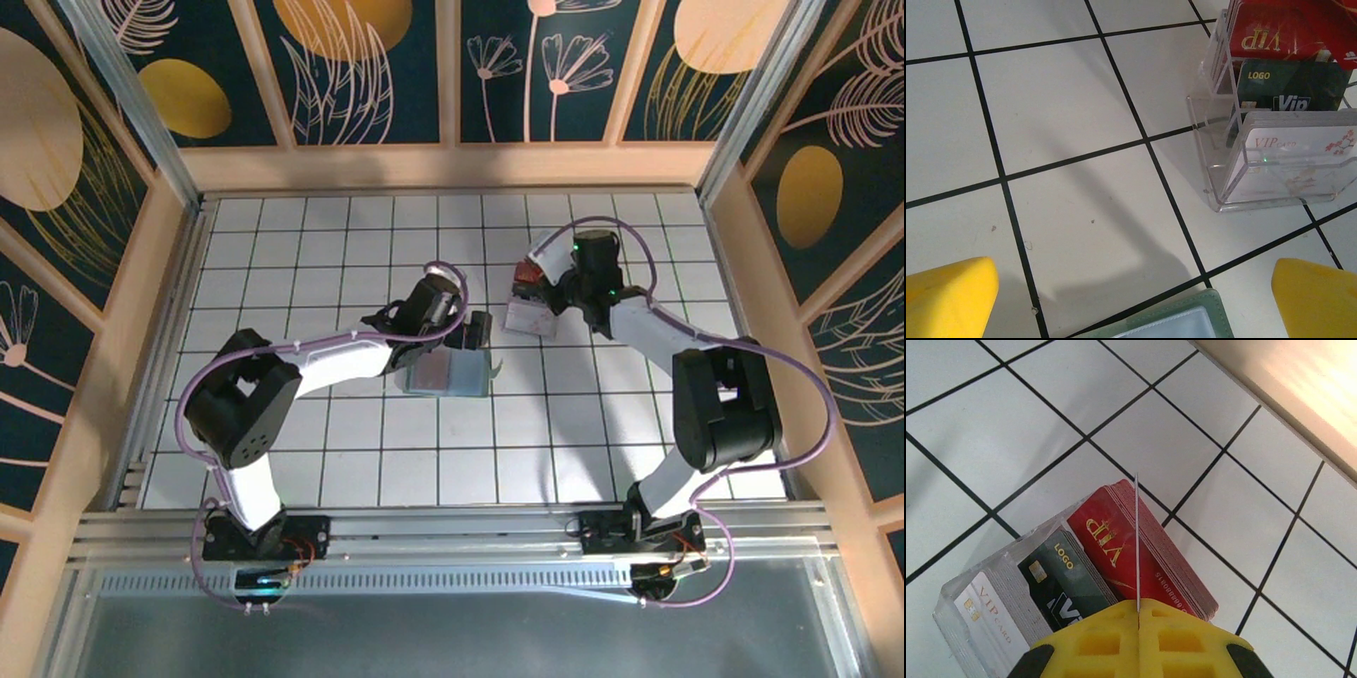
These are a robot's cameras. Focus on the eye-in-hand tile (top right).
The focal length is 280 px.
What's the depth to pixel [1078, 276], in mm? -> Approximately 163 millimetres.
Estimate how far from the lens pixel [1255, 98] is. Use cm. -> I'd say 18 centimetres.
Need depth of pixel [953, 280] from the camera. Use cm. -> The depth is 7 centimetres.
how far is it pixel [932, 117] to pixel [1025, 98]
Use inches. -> Roughly 2 inches.
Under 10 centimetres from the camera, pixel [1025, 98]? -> no
